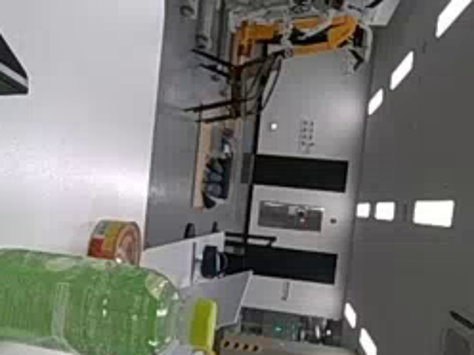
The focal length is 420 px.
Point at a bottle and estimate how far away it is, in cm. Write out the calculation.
Pixel: (85, 306)
Edges: (90, 353), (100, 261)
Span in the image = √((100 - 90)² + (353 - 261)²) = 93 px
Physical span ≈ 5.8 cm
Distance = focal length · physical span / span in the image = 420 · 5.8 / 93 = 26.2 cm
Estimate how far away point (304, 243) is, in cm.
1122.7
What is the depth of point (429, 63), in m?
6.026
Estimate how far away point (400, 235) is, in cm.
645.3
